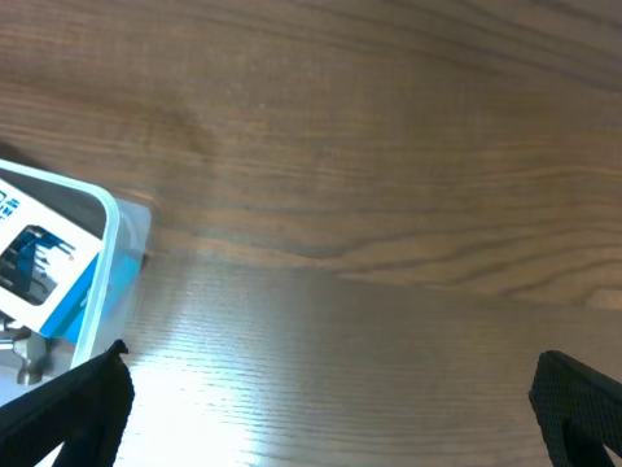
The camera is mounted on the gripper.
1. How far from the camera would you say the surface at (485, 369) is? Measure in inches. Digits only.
14.1
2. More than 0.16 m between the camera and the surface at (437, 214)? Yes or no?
Yes.
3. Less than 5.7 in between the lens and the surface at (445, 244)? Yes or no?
No.
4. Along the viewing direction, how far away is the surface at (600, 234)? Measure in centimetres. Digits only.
35.8
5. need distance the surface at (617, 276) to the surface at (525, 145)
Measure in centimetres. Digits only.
14.3
